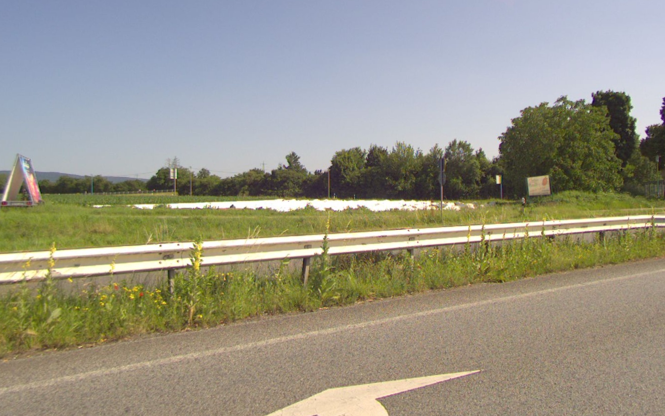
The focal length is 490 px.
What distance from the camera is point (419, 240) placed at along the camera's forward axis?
8.22 m

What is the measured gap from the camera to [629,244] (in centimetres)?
1056

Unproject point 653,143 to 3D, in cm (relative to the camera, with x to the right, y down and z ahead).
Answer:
(3699, -716, 5734)

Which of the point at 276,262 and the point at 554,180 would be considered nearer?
the point at 276,262

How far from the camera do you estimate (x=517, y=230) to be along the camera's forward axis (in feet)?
31.9

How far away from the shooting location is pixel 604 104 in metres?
56.9

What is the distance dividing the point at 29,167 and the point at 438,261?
24.1 meters

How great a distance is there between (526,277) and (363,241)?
259 cm

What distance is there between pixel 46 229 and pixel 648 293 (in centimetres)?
1690

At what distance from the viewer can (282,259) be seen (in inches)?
265

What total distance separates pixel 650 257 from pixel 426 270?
5.28 m

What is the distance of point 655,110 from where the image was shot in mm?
60969

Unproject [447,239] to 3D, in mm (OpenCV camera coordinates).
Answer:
(2001, 525, 8660)

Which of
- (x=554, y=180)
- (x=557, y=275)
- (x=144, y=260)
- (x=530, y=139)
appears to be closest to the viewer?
(x=144, y=260)

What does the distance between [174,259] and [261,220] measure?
13956mm

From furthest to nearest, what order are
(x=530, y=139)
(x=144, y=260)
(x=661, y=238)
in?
(x=530, y=139), (x=661, y=238), (x=144, y=260)

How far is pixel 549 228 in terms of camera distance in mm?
10298

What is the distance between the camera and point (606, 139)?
46861mm

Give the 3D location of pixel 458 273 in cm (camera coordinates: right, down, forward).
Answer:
(192, 96, 763)

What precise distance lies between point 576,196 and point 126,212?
36.6 m

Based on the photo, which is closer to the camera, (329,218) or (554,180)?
(329,218)

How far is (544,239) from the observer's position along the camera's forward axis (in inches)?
376
